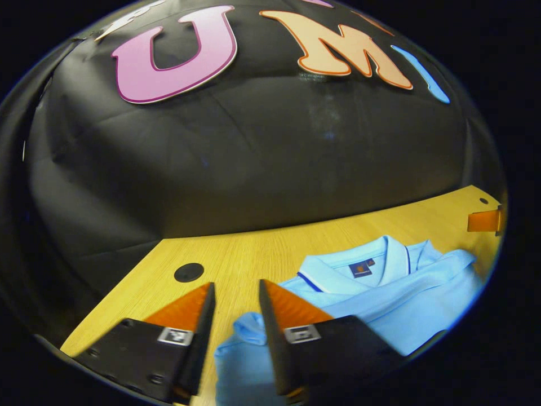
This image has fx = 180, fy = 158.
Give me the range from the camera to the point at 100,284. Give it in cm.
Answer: around 29.8 cm
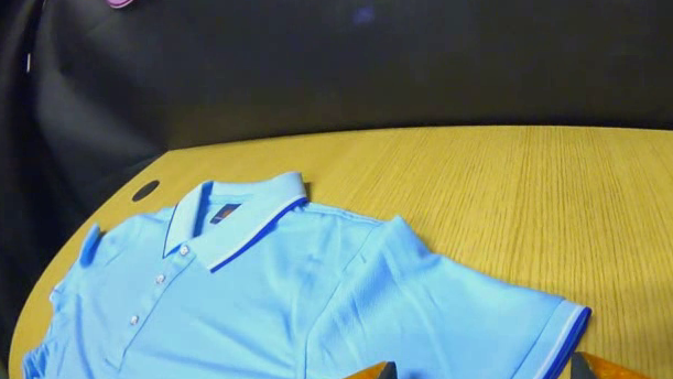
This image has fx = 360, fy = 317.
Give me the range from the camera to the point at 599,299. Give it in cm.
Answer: around 14.5 cm
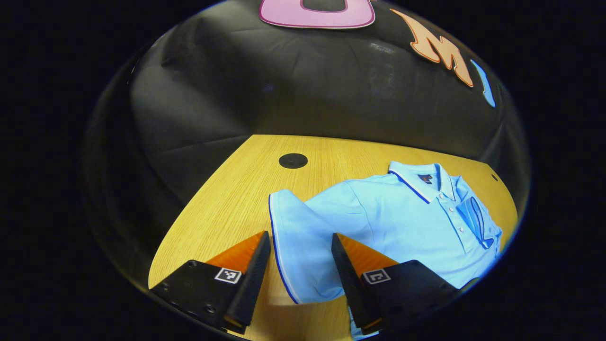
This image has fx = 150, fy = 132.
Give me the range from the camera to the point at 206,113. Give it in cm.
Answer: around 30.1 cm
